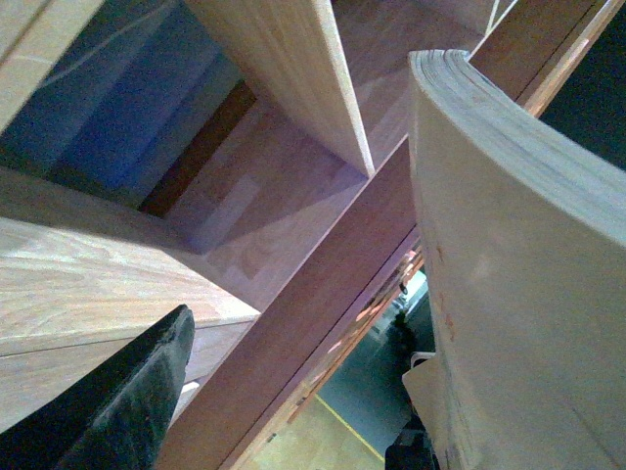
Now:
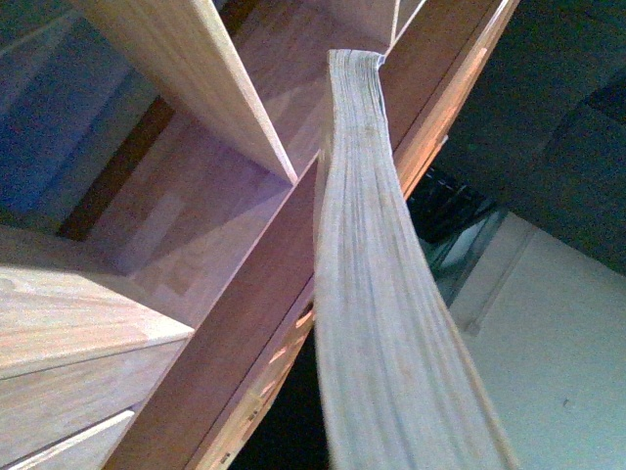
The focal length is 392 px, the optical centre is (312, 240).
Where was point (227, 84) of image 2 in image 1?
[324, 71]
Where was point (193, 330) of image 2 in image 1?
[259, 313]
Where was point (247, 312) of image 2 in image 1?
[311, 301]
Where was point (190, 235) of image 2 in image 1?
[262, 220]
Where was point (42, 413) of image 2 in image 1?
hidden
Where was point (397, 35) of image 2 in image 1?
[494, 24]
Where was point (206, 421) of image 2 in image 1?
[263, 403]
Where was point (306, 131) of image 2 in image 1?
[386, 123]
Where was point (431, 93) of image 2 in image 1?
[522, 88]
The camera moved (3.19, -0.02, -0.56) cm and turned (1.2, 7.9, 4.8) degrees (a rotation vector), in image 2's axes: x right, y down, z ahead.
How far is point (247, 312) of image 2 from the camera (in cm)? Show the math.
Match in image 1: (311, 301)
Lens distortion: small
Corrected for the turn = (311, 301) rotated by (-1.2, -7.9, -4.8) degrees = (262, 312)
Disparity in x = 262 − 247 = 15 px
Pixels from centre = 262 − 312 = -50 px
Depth = (focal length × move right − pixels from centre × move ahead) / disparity = (392 × 3.19 − (-50) × (-0.56)) / 15 = (1250.48 − 28) / 15 = 1222.48 / 15 = 81.5 cm
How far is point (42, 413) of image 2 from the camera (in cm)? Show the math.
Match in image 1: hidden, so can't triangulate
Depth by eye ≈ 39.3 cm
